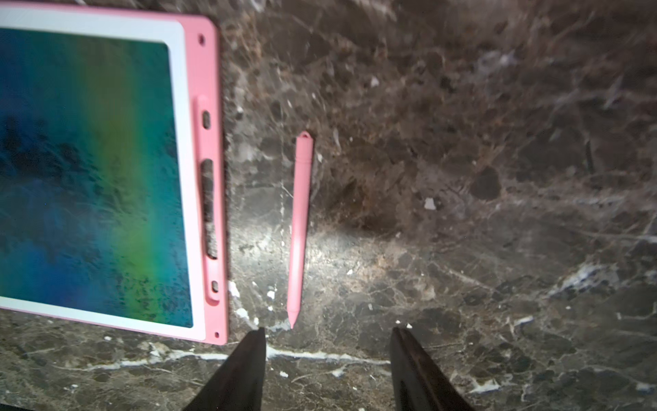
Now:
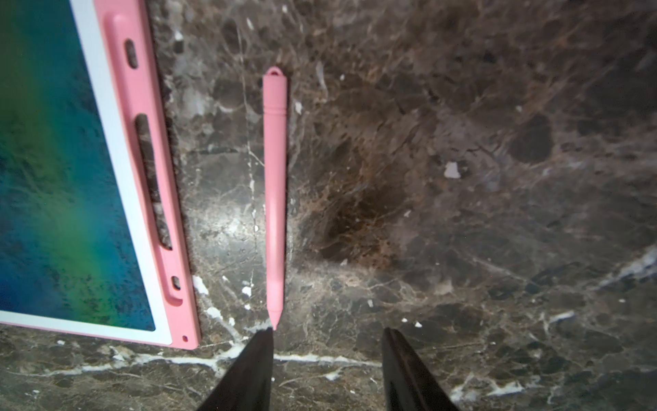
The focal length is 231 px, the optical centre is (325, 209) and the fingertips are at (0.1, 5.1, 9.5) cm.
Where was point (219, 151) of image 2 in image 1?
[260, 186]
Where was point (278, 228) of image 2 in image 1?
[299, 245]
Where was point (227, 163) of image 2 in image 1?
[265, 194]
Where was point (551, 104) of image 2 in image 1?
[496, 160]
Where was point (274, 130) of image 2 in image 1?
[302, 173]
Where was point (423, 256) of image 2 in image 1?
[411, 268]
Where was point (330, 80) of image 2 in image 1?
[342, 140]
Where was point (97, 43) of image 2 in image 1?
[185, 113]
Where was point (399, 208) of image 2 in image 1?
[392, 230]
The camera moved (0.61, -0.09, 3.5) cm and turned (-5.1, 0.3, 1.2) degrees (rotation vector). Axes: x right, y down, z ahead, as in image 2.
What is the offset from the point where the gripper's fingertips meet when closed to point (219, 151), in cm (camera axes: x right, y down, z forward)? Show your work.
In image 1: (260, 186)
Lens distortion: small
With the camera's turn undone = (260, 186) rotated by (5.1, -0.3, -1.2) degrees = (257, 166)
Parallax in x = 257 − 219 = 38 px
Pixels from centre = 257 − 325 = -68 px
Depth = (focal length × move right − pixels from centre × move ahead) ÷ parallax = (231 × 0.61 − (-68) × 3.5) ÷ 38 = (140.91 − (-238)) ÷ 38 = 378.91 ÷ 38 = 10.0 cm
Right of the camera ≈ -4.6 cm
Down from the camera ≈ -2.3 cm
Offset = (right, down, depth) − fingertips = (-4.6, -2.3, 10.0) − (0.1, 5.1, 9.5) = (-4.7, -7.4, 0.5) cm
If I closed now, would that point be between the fingertips? no
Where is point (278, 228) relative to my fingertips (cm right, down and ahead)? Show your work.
In image 1: (299, 245)
Lens distortion: small
With the camera's turn undone = (299, 245) rotated by (5.1, -0.3, -1.2) degrees = (299, 225)
Parallax in x = 299 − 278 = 21 px
Pixels from centre = 299 − 325 = -26 px
Depth = (focal length × move right − pixels from centre × move ahead) ÷ parallax = (231 × 0.61 − (-26) × 3.5) ÷ 21 = (140.91 − (-91)) ÷ 21 = 231.91 ÷ 21 = 11.0 cm
Right of the camera = (x − centre x) × depth ÷ focal length = (278 − 325) × 11.0 ÷ 231 = -2.2 cm
Down from the camera = (y − centre y) × depth ÷ focal length = (228 − 209) × 11.0 ÷ 231 = 0.9 cm
Offset = (right, down, depth) − fingertips = (-2.2, 0.9, 11.0) − (0.1, 5.1, 9.5) = (-2.3, -4.2, 1.5) cm
If I closed now, would that point be between the fingertips? no
